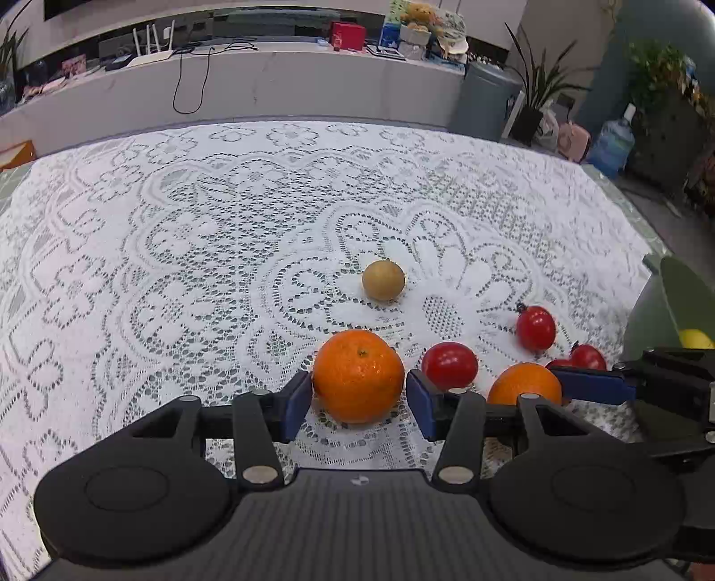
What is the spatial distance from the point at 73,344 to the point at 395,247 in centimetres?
24.6

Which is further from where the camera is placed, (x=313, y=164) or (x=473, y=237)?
(x=313, y=164)

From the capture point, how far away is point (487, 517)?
48 mm

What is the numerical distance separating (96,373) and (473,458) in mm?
203

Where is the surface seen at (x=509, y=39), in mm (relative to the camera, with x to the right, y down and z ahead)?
(834, -1440, 1287)

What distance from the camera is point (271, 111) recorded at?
4.038 ft

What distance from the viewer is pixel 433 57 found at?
50.84 inches

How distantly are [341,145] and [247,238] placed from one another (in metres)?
0.180

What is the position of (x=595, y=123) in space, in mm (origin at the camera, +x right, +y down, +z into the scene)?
(1756, -1301, 1747)

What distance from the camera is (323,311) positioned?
0.687ft

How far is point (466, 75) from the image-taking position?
1186 millimetres

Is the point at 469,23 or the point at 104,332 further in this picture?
the point at 469,23

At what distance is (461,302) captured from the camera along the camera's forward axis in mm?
233

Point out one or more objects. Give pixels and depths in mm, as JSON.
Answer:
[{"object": "orange", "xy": [357, 375], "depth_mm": 138}]

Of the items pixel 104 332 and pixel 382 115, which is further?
pixel 382 115

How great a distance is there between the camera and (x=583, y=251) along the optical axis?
1.032 feet

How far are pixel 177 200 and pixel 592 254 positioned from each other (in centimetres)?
43.5

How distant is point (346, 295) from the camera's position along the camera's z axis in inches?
8.65
